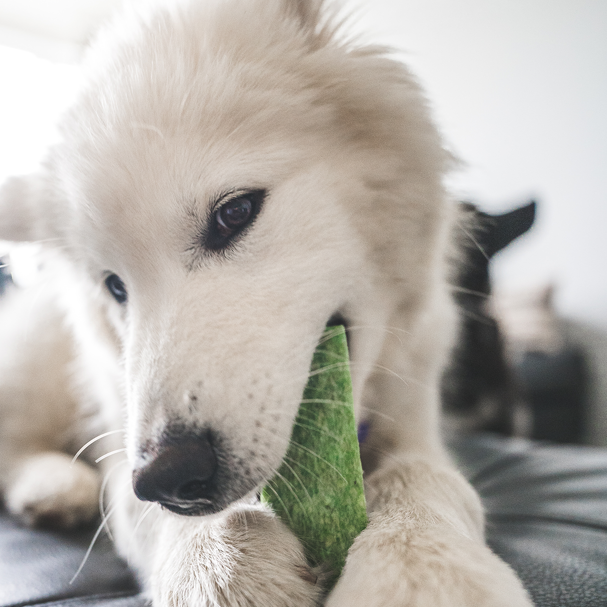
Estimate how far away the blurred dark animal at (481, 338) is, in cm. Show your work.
Edges: (497, 213), (477, 431)
Physical size ≈ 21.3 cm
Size in pixels = √((497 - 477)² + (431 - 213)²) = 219 px
Focal length ≈ 750 px
Distance = focal length × physical size / size in pixels = 750 × 21.3 / 219 = 72.9 cm
